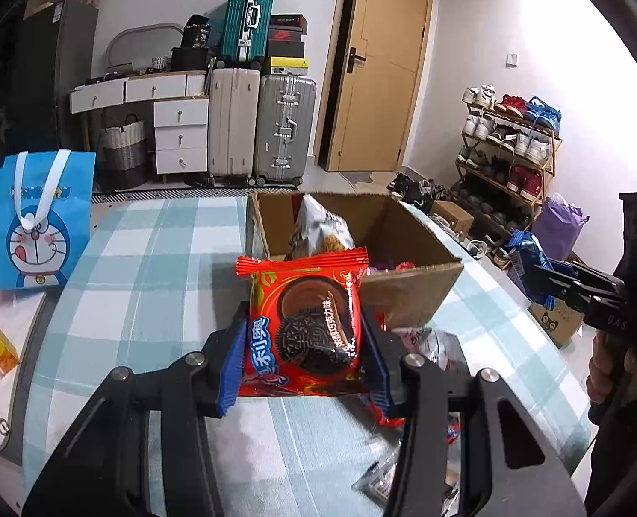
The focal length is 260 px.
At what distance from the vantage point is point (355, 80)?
1827 millimetres

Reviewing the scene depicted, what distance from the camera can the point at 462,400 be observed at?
67mm

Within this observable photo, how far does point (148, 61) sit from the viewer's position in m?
1.231

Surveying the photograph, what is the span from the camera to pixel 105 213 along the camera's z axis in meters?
1.178

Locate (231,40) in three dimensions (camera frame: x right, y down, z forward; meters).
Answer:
(-0.518, -1.335, 1.140)

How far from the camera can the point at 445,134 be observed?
2072mm

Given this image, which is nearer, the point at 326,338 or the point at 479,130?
the point at 326,338

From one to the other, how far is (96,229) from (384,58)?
97.11 inches

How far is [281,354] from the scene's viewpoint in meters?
0.099

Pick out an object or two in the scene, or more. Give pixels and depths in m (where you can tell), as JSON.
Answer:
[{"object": "blue cartoon bag", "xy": [41, 220]}, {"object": "open cardboard box", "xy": [402, 290], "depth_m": 0.241}, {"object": "checked table", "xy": [150, 273], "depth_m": 0.314}, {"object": "crisp bag", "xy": [325, 229], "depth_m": 0.234}, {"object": "red Oreo packet", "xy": [308, 328], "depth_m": 0.102}]

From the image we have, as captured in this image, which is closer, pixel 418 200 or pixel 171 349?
pixel 171 349

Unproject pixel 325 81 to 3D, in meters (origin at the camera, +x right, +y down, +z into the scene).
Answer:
(0.080, -1.526, 1.914)

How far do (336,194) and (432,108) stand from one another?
254.7 cm

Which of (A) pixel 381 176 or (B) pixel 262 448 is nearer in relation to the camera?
(B) pixel 262 448

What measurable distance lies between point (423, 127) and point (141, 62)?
267.2 cm

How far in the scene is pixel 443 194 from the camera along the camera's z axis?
6.255 ft

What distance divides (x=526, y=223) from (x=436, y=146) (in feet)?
4.309

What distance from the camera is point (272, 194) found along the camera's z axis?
317 millimetres
